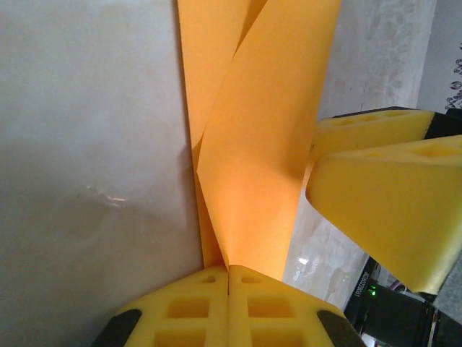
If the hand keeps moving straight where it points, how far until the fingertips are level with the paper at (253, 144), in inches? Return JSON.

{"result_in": 0.5}

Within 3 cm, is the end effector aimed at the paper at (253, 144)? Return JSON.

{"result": false}

